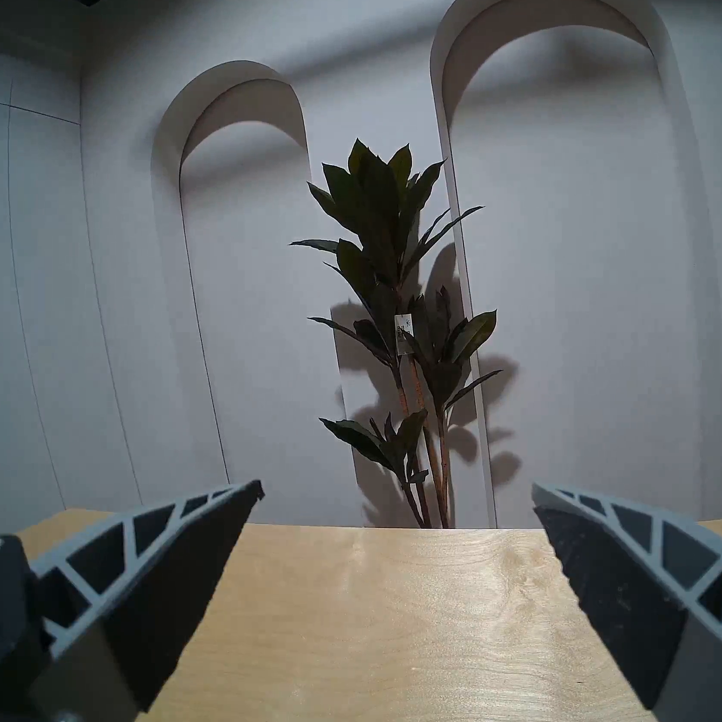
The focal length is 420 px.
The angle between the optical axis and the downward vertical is 85 deg.
